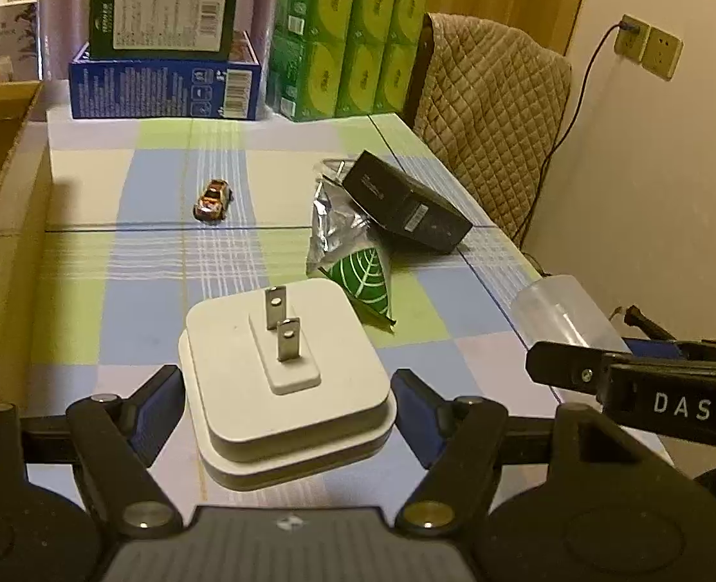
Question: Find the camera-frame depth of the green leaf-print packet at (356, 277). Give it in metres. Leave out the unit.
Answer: 0.41

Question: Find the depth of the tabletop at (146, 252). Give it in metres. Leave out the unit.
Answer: 0.42

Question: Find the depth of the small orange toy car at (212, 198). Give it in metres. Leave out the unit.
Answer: 0.48

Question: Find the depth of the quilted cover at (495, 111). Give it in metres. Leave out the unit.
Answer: 0.95

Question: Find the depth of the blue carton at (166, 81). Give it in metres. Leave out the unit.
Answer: 0.59

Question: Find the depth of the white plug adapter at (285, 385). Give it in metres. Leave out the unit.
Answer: 0.13

